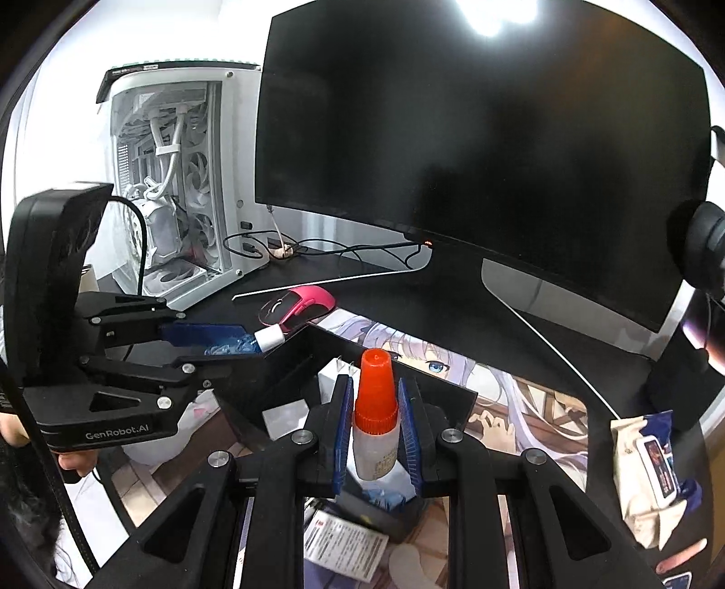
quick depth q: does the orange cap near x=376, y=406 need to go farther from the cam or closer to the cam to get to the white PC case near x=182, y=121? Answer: Farther.
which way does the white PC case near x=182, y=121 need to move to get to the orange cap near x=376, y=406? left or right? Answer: Right.
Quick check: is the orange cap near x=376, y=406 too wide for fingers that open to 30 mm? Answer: No.
